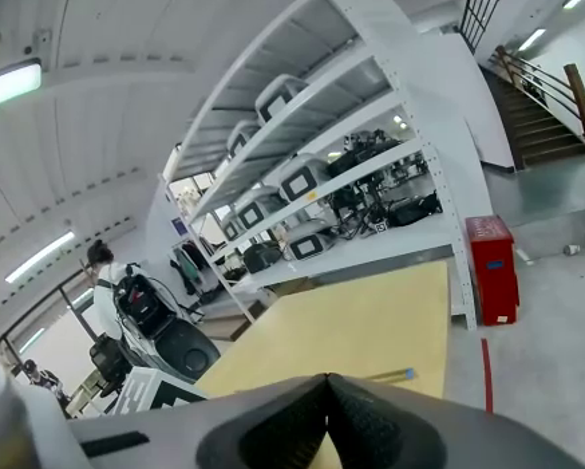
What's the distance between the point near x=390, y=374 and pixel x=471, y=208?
1.213 meters
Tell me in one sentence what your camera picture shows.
It shows a tilted view of a workshop with a pale yellow tabletop, white shelves full of equipment, a red box on the floor and a staircase in the background.
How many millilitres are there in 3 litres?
There are 3,000 millilitres in 3 litres.
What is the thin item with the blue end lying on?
The pale yellow tabletop
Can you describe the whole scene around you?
You are in a bright, white-walled workshop seen at a tilt, with a pale yellow tabletop in front of your dark gripper. Behind it, a tall white shelving unit holds several grey and white machines and other equipment, with a red box on the floor beside it. A staircase with a railing rises at the upper right, and more equipment stands on the left.
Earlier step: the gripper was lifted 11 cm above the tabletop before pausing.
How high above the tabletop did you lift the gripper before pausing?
11 cm
